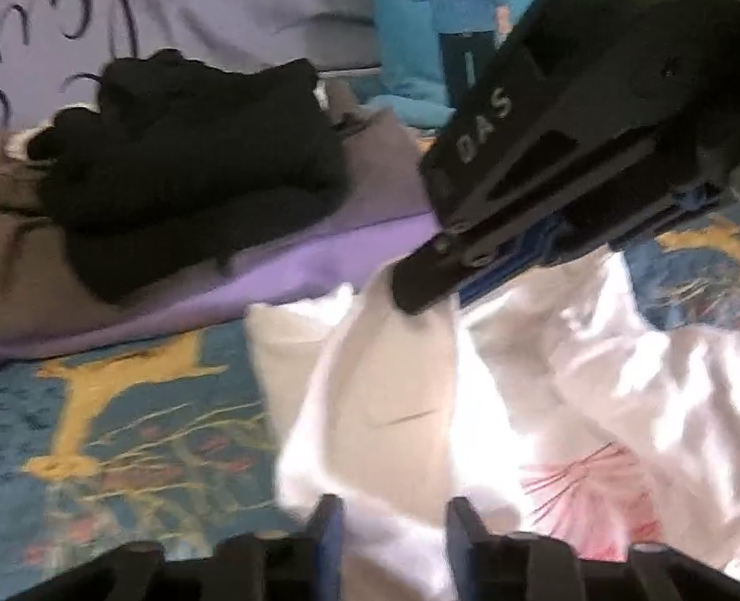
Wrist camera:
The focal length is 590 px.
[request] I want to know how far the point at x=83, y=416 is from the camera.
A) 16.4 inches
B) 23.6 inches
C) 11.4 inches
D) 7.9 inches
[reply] C
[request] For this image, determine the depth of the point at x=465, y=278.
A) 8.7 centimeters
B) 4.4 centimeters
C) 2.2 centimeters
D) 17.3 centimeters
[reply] D
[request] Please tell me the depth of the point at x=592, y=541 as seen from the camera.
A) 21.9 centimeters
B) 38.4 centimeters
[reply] A
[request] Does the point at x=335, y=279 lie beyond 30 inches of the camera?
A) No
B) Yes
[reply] A
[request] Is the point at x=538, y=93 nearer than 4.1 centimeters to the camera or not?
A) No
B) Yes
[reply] A
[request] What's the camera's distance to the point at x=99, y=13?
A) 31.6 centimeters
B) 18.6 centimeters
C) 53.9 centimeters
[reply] C
